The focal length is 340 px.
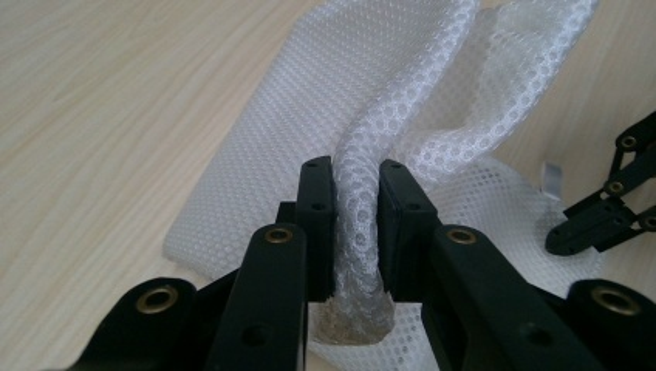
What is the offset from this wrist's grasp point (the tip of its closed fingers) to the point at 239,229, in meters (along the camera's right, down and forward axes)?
(-0.057, 0.017, 0.066)

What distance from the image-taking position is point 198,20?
276mm

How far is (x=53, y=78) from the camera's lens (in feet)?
0.817

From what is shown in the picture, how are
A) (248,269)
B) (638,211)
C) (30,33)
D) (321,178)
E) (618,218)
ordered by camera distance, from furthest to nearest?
1. (30,33)
2. (638,211)
3. (618,218)
4. (321,178)
5. (248,269)

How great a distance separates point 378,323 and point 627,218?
15.1 centimetres

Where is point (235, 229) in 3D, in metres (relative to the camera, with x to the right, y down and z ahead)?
(-0.048, 0.024, 0.179)

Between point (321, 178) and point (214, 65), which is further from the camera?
point (214, 65)

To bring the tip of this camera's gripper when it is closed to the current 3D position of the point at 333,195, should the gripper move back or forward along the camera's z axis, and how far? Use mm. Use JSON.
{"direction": "back", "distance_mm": 23}

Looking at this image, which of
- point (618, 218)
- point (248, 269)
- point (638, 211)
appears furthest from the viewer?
point (638, 211)

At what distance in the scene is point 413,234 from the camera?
7.8cm

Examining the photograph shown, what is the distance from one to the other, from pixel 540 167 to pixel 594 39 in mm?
144

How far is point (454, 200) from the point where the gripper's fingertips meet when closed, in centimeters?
10.4

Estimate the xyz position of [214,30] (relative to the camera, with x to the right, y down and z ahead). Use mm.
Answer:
(-91, -126, 271)

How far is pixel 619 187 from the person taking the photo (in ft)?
0.528

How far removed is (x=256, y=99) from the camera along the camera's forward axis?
23.0 cm

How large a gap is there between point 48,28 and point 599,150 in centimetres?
43.0

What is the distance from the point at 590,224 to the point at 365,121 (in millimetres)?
146

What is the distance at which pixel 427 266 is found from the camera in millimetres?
80

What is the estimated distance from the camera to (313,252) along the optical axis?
0.081 m

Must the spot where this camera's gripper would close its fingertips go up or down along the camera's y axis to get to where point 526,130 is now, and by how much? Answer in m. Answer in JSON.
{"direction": "up", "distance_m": 0.045}

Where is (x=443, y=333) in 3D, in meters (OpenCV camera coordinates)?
(0.024, 0.030, 0.068)

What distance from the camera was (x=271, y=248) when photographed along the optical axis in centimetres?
7.0

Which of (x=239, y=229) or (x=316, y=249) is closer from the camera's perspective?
(x=316, y=249)

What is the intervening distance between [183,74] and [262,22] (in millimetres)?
79

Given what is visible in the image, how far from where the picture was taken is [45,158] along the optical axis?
0.724ft

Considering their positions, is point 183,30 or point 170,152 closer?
point 170,152

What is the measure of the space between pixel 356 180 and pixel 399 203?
0.060ft
